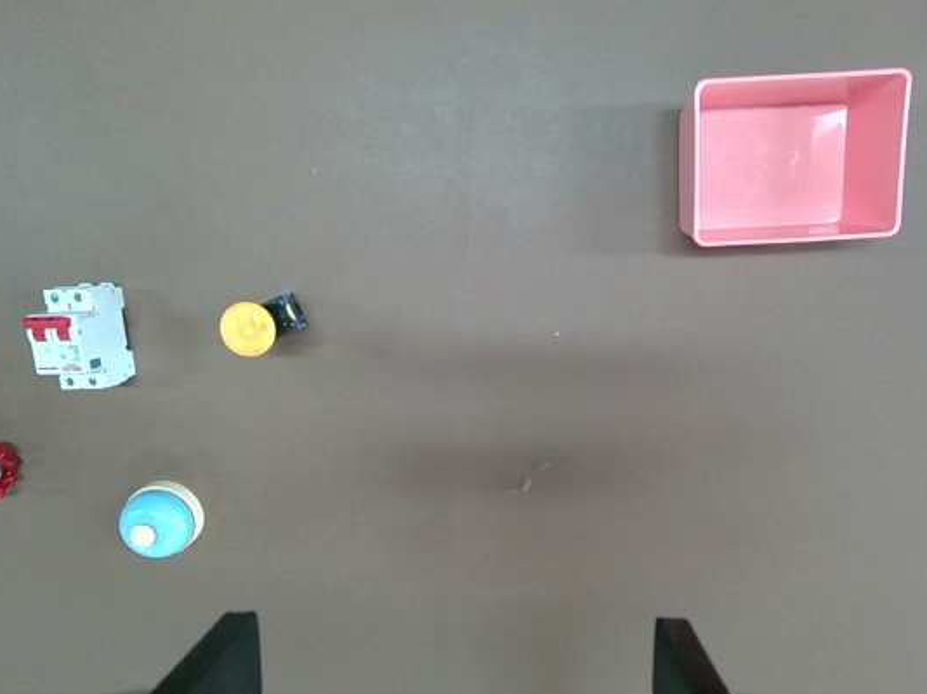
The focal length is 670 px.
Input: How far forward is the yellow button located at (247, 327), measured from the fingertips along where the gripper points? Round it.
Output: 0.32 metres
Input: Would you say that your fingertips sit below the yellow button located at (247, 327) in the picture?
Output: yes
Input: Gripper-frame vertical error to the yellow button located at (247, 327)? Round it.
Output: 0.07 metres up
